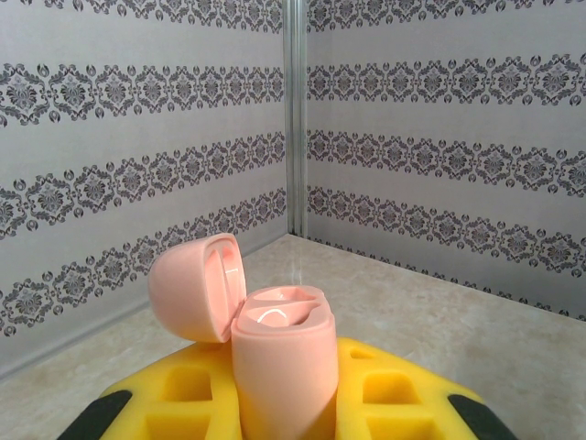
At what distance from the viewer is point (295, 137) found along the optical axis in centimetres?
83.5

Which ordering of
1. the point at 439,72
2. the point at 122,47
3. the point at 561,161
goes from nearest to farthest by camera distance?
the point at 122,47 → the point at 561,161 → the point at 439,72

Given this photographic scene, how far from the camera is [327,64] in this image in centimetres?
74.9

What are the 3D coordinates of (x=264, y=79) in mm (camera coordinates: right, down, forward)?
(-47, -298, 746)

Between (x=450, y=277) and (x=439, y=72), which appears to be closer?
(x=439, y=72)

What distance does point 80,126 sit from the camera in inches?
19.51

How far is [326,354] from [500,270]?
2.321 feet

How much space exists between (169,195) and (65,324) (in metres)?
0.255

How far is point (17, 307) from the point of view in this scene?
48.0 cm

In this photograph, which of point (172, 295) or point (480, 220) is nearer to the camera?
point (172, 295)

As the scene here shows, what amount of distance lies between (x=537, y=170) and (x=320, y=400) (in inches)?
25.86

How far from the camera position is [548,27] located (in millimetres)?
513

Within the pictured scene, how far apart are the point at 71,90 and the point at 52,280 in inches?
10.41

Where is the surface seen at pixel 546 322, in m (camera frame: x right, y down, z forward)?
(0.390, 0.149, 0.535)

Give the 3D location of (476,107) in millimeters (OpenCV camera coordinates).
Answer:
(319, -194, 601)

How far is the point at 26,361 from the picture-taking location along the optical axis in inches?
19.48

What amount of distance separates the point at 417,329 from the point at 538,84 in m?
0.412

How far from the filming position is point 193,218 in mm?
683

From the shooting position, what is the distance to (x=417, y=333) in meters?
0.520

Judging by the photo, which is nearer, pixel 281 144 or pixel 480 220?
pixel 480 220

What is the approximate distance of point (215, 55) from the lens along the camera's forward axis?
643 mm

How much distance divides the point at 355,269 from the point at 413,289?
0.115 m

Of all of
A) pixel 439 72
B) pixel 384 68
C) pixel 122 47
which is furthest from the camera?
pixel 384 68
